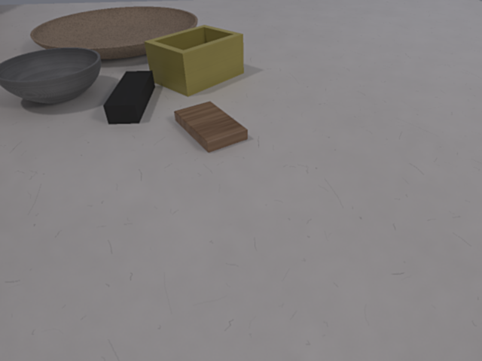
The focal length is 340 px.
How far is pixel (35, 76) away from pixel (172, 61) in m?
0.179
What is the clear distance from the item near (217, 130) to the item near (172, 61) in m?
0.047
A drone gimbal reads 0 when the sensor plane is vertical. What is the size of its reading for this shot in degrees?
38
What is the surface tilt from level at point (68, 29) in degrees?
29
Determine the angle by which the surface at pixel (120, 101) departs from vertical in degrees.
90
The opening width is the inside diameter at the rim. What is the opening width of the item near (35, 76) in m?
0.107
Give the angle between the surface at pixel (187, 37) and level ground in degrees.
90
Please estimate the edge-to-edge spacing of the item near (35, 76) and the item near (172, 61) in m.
0.053
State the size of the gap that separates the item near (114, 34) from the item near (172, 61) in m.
0.054
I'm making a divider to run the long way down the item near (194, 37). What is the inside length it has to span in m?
0.081
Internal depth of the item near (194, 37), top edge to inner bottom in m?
0.042
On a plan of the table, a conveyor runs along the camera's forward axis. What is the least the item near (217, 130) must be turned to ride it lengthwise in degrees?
31
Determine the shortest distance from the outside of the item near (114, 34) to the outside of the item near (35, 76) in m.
0.031
